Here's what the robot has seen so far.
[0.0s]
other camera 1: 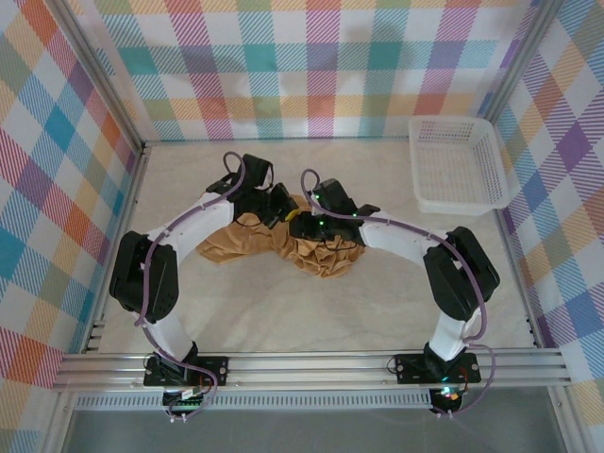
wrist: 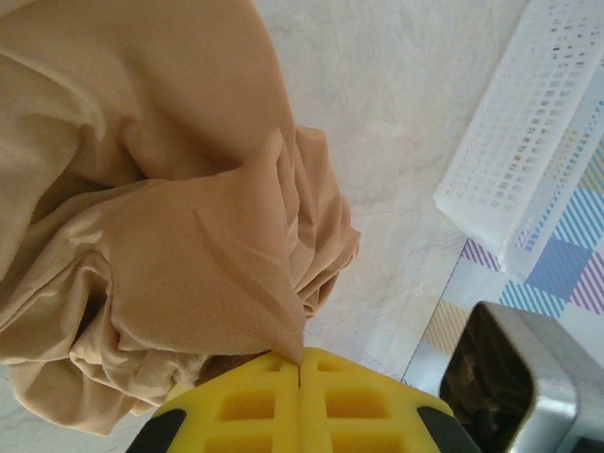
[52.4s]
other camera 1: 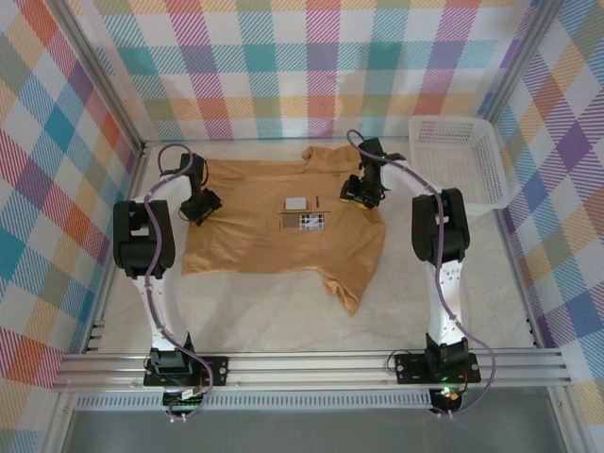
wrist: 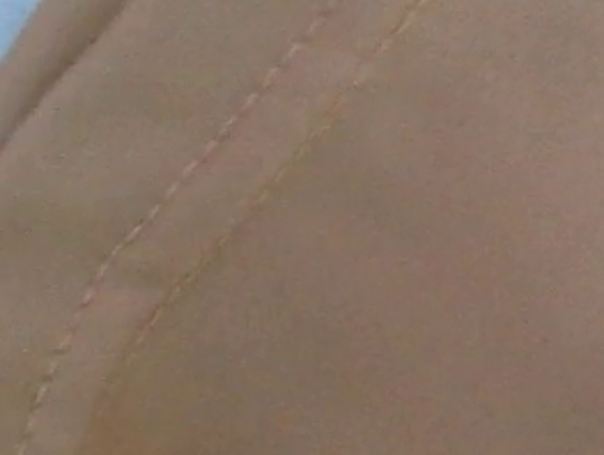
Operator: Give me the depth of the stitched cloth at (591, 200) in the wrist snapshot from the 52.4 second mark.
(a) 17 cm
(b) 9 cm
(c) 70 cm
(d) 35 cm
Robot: b
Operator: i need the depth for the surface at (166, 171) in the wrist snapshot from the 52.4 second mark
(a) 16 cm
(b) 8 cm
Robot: b
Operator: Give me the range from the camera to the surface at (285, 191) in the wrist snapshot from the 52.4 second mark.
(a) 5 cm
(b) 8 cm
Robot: b
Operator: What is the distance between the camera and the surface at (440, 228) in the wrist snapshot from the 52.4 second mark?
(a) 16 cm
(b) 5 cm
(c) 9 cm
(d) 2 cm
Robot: c
